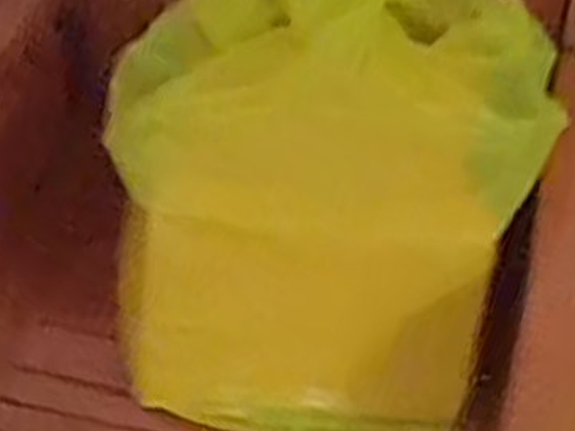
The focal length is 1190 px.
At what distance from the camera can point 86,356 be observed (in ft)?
3.746

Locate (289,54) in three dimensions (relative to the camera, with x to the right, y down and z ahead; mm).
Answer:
(2, -138, 1048)

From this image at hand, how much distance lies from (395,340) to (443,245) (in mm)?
94

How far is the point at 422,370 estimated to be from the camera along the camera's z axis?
1055mm

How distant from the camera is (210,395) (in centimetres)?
106.0

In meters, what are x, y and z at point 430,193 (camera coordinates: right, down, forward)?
(0.125, -0.019, 1.047)

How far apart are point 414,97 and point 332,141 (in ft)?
0.275

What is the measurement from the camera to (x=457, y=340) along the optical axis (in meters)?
1.051

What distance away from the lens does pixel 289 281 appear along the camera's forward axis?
1.028 metres

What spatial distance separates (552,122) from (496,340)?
20.4cm

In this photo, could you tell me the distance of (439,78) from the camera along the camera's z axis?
1069 mm

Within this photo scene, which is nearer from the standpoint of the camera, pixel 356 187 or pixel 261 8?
pixel 356 187

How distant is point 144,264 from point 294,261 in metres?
0.128

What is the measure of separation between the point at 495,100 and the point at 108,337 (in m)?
0.431

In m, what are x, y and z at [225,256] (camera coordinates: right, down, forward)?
(-0.053, 0.035, 1.012)

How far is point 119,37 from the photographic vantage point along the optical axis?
59.03 inches

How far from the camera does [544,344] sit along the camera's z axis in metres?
1.069

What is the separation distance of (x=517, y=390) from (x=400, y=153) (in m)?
0.237

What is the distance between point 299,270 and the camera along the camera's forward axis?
3.366 feet
